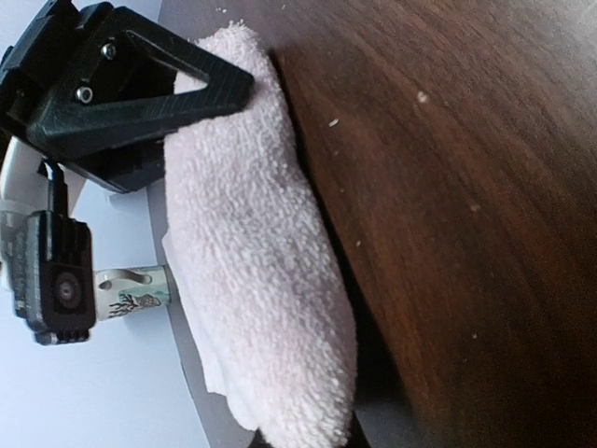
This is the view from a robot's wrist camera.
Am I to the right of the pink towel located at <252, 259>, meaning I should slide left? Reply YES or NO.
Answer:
YES.
